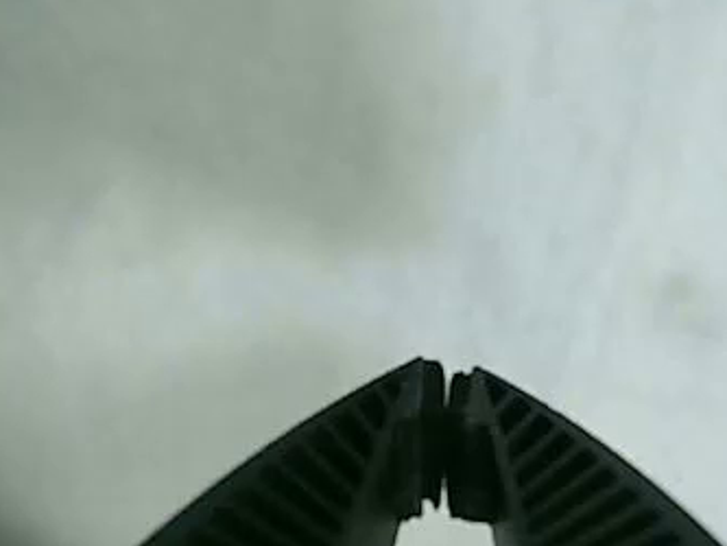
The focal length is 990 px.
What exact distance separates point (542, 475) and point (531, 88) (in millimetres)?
56

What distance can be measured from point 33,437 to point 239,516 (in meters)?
0.078

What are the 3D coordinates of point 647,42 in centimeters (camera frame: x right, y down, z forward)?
(3.8, -3.1, 13.0)

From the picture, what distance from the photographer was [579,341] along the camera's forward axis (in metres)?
0.150

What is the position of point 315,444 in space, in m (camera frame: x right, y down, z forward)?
(-0.005, 0.019, 0.112)

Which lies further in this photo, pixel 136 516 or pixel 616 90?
pixel 136 516

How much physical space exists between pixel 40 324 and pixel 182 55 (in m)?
0.049

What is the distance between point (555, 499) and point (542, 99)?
0.191 ft

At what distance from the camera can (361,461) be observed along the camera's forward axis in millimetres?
111

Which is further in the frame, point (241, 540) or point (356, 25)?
point (356, 25)

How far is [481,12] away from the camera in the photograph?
131 mm

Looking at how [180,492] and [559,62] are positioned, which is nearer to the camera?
[559,62]

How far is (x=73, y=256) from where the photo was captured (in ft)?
0.499

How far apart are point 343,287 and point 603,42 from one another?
0.052 meters

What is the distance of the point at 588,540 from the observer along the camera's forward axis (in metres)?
0.094

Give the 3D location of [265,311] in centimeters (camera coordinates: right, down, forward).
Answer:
(-1.5, 0.6, 15.3)

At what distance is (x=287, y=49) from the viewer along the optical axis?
0.135m

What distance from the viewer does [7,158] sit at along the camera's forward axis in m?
0.146

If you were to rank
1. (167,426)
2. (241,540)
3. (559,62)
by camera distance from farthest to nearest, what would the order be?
(167,426)
(559,62)
(241,540)

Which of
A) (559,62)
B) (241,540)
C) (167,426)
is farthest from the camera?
(167,426)

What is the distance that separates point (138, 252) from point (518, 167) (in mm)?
57

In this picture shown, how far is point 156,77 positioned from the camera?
13.9 centimetres

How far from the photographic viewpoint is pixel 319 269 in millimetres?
149
